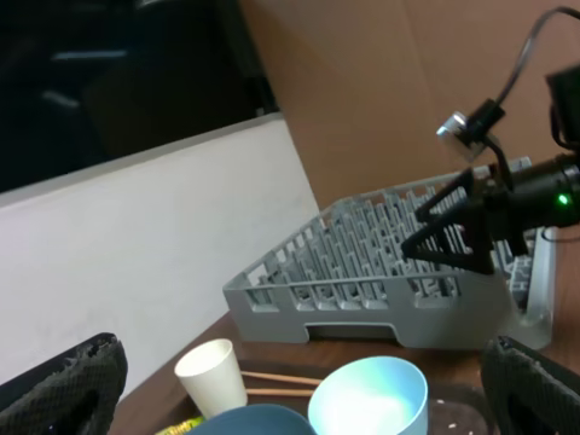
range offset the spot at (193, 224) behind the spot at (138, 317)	13 centimetres
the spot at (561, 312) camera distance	46 centimetres
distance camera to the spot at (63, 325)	62 centimetres
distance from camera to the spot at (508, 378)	8 centimetres
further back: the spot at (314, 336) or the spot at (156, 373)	The spot at (156, 373)
